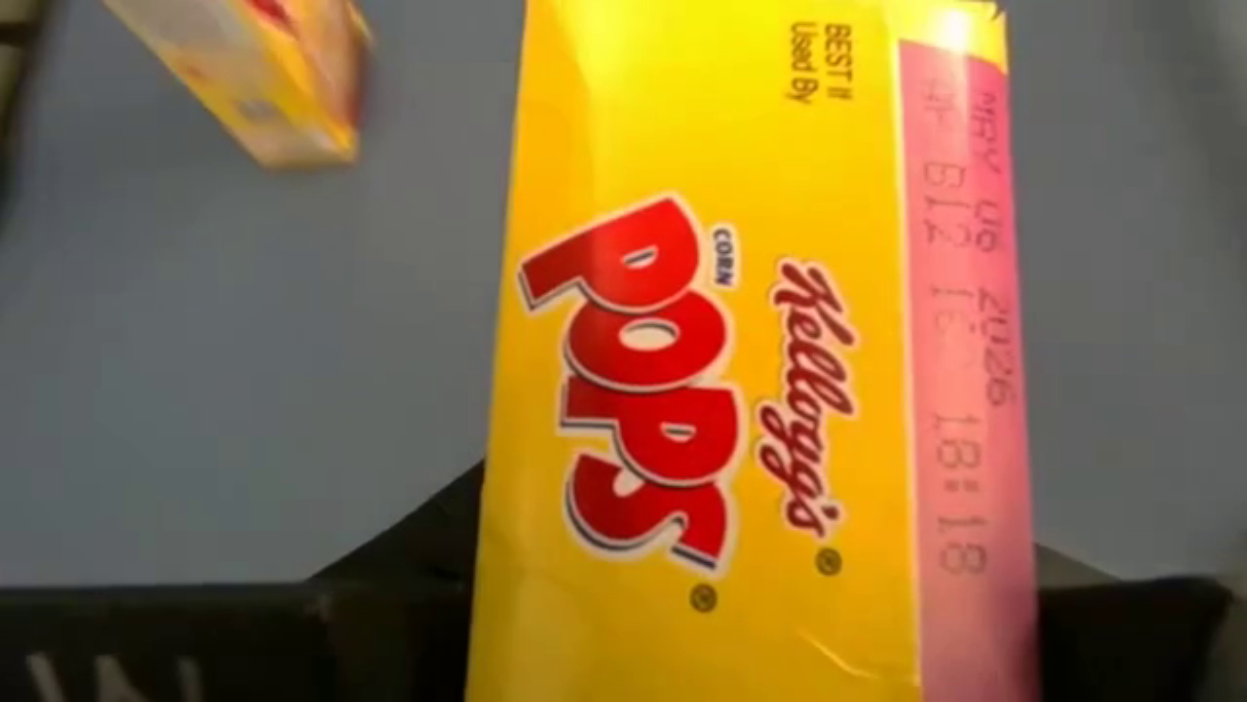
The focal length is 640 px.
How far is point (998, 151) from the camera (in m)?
0.063
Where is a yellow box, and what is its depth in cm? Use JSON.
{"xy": [755, 523], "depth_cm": 5.5}
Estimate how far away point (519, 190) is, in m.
0.065
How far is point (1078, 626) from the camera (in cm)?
4.6
